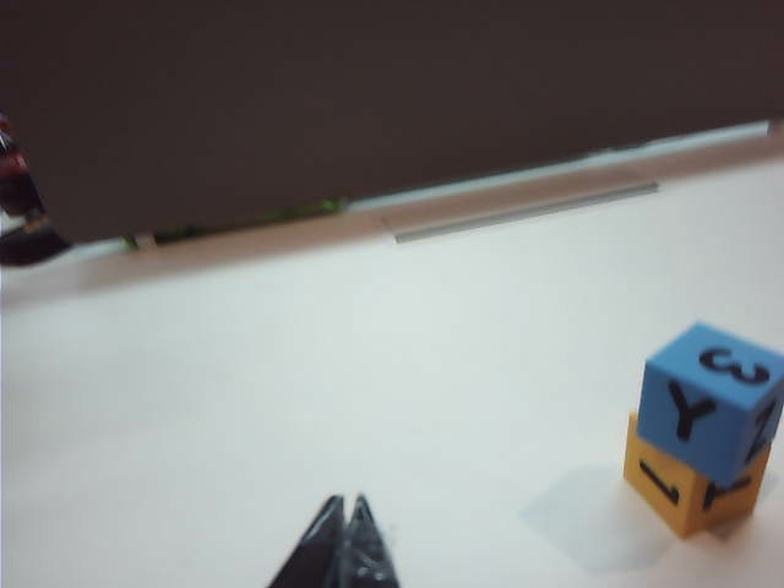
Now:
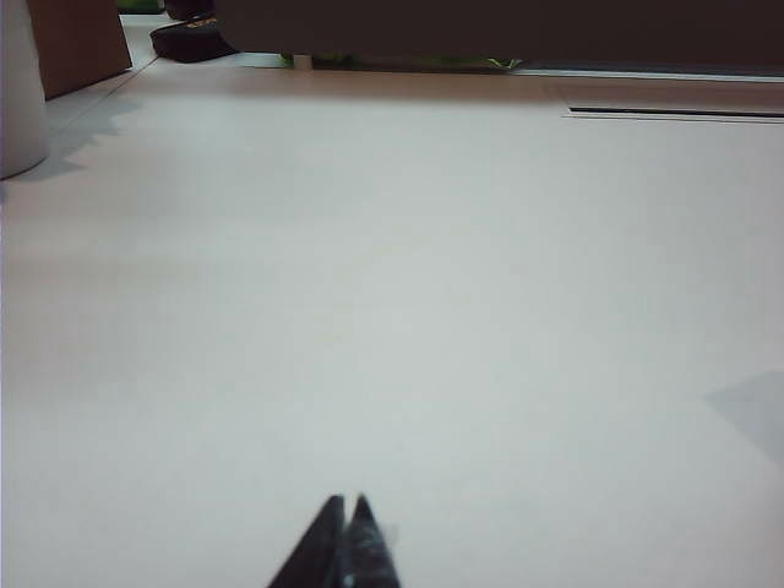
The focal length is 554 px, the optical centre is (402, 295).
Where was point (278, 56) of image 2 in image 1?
[122, 241]
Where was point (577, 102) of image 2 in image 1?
[400, 229]
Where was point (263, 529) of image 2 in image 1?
out of view
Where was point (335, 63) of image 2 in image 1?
[179, 235]
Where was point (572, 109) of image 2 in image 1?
[398, 236]
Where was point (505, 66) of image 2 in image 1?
[336, 207]
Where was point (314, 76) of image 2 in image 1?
[160, 253]
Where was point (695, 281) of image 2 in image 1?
[504, 388]
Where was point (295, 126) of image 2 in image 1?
[144, 314]
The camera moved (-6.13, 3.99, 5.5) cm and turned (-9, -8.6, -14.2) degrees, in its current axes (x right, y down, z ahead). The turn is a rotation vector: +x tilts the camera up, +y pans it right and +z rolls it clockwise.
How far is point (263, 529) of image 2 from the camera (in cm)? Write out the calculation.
In image 1: out of view, so can't triangulate
Depth ≈ 22.1 cm
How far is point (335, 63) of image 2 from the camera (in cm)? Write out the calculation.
In image 1: (179, 235)
Lens distortion: small
Corrected for the turn = (179, 235) rotated by (9, 8.6, 14.2) degrees = (296, 107)
Parallax in y = 107 - 63 = 44 px
Pixels from centre = 107 - 295 = -188 px
Depth = (focal length · move down - pixels from centre · move ahead) / parallax = (554 · 3.99 - (-188) · 5.5) / 44 = (2210.46 - (-1034)) / 44 = 3244.46 / 44 = 73.7 cm
